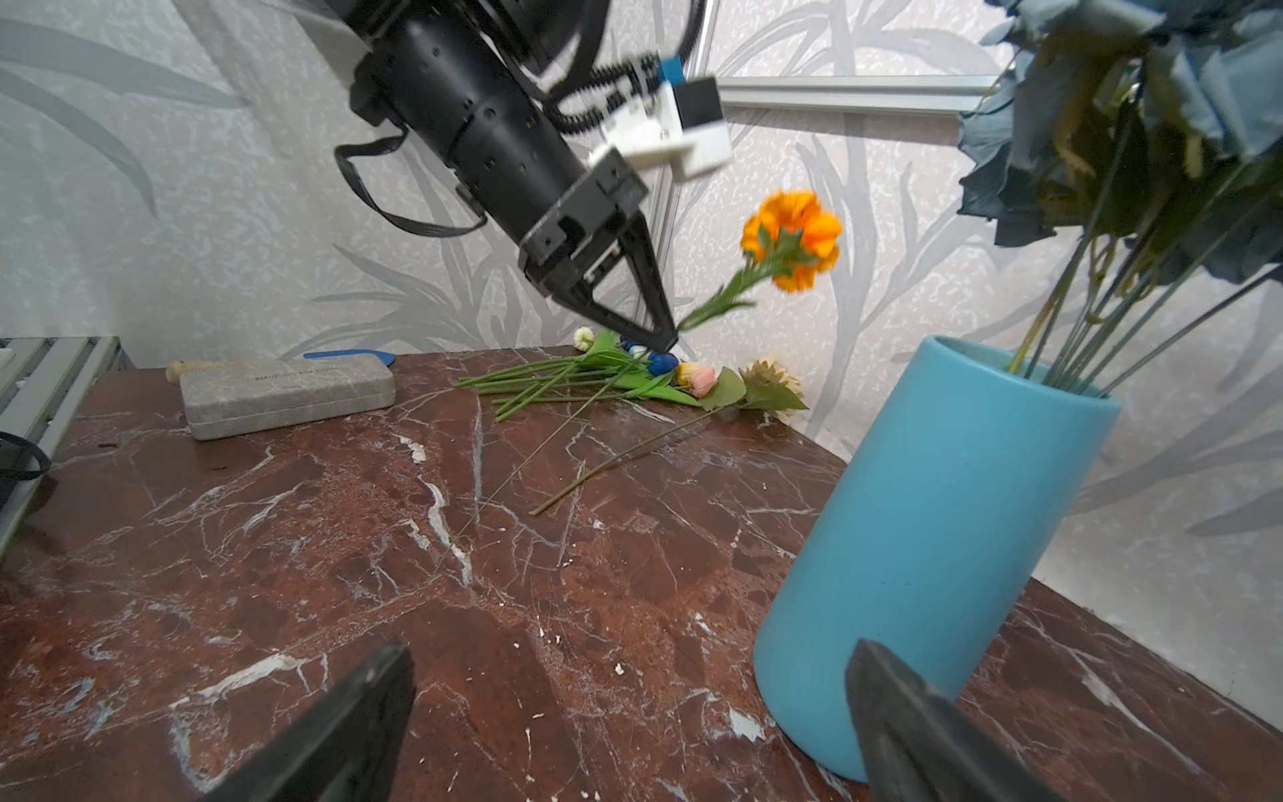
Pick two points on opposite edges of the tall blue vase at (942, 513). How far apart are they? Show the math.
Real size ≈ 20.6 cm
Opposite edges: (808, 753), (1019, 378)
Size in pixels = √((1019 − 808)² + (753 − 378)²) = 430 px
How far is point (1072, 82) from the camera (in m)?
0.167
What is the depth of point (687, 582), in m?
0.352
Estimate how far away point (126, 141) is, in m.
0.449
